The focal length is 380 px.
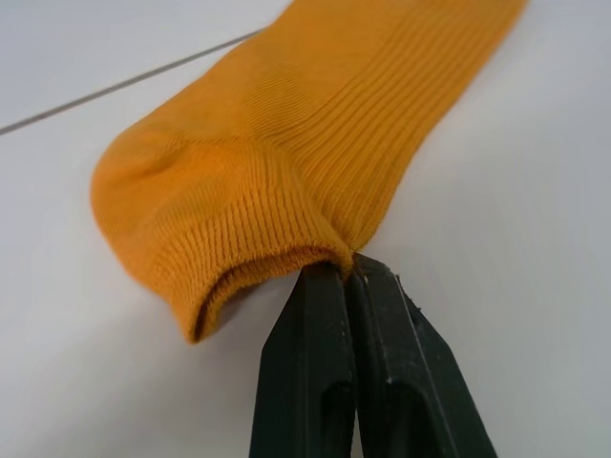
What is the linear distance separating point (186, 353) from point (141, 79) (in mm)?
115

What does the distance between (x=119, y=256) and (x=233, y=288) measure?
0.038 m

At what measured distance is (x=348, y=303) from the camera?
76 millimetres

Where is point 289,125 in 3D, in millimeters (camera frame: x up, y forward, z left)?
(31, 113, 5)

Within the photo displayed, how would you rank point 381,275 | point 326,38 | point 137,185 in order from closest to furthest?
1. point 381,275
2. point 137,185
3. point 326,38

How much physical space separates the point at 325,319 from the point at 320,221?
0.027 meters

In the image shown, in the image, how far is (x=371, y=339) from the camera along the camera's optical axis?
0.208 ft

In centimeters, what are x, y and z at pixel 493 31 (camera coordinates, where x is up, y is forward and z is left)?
(7.4, 14.0, -7.1)

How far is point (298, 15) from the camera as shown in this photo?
5.60 inches

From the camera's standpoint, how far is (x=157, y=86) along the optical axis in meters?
0.148

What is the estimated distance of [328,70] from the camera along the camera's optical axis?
12.7cm

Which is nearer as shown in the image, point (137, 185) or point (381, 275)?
point (381, 275)

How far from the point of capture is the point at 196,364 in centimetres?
8.9

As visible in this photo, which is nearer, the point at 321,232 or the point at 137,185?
the point at 321,232

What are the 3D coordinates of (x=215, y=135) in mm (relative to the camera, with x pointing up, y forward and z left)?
(27, 108, 26)

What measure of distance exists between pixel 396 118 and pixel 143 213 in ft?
0.264

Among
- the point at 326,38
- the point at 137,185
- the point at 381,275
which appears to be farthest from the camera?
the point at 326,38

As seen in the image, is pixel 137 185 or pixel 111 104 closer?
pixel 137 185

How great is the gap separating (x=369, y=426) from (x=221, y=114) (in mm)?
93

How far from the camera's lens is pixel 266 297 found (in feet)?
0.307

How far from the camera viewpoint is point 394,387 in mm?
57

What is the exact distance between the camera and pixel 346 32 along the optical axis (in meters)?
0.135
